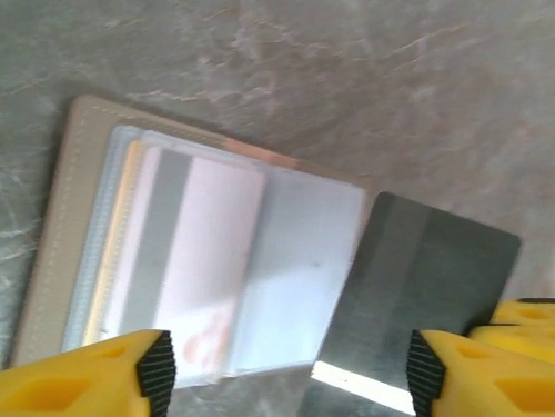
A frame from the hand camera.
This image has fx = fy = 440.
Is the dark grey credit card near [427, 299]'s pixel x-coordinate less than half the image width?
(A) no (B) yes
-> A
Which way should the wrist shift in the image, left or right, to go from hovering above the dark grey credit card near [427, 299] to hovering above the pale pink credit card near [212, 254]?
(A) left (B) right
-> A
Measuring x from the photo's centre, increasing to the left, is the card holder near [57, 244]'s horizontal error positive or negative?
(A) negative (B) positive
-> B
